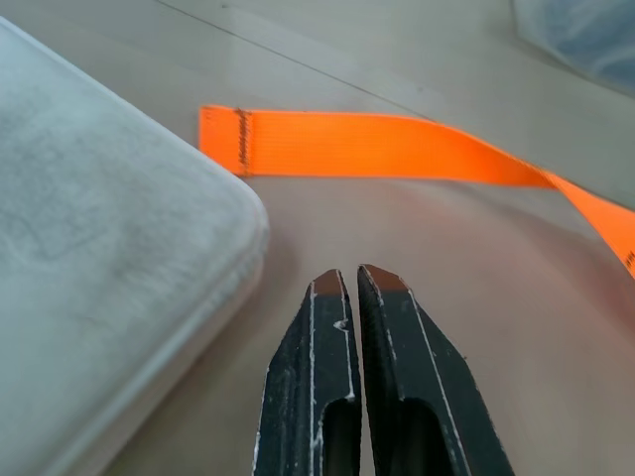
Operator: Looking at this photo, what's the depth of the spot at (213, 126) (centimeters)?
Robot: Around 14.4 centimeters.
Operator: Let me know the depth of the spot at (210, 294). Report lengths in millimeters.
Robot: It's about 92 millimeters away.
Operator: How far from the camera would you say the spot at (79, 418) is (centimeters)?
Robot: 7.5 centimeters from the camera.
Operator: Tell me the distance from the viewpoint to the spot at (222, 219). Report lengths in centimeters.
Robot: 10.0 centimeters.
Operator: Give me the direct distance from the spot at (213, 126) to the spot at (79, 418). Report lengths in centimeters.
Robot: About 10.3 centimeters.
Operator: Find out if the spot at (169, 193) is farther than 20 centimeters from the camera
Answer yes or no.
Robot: No.
